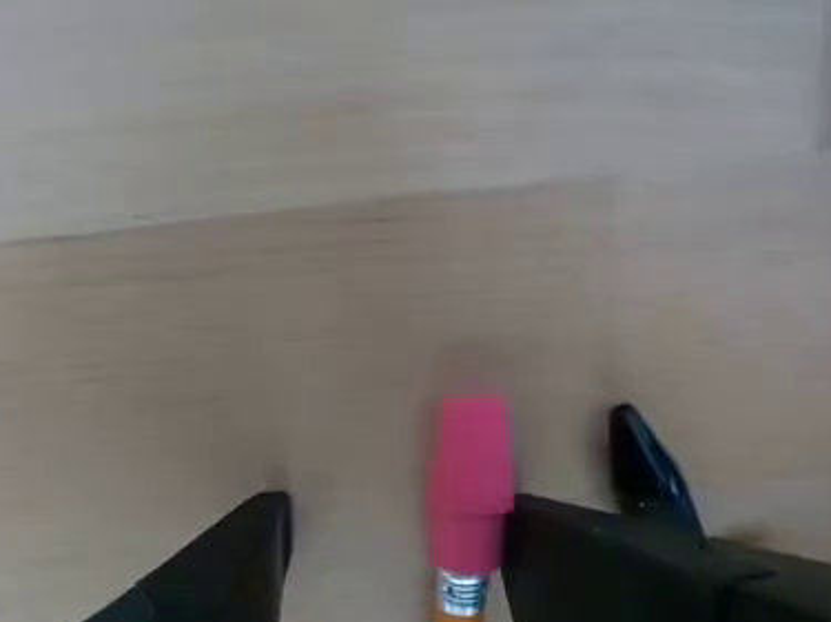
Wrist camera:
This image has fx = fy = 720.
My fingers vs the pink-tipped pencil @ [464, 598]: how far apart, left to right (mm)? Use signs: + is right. 9
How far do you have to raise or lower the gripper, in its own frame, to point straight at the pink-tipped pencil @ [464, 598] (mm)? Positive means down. 9
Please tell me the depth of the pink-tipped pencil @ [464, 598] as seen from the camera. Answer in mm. 106
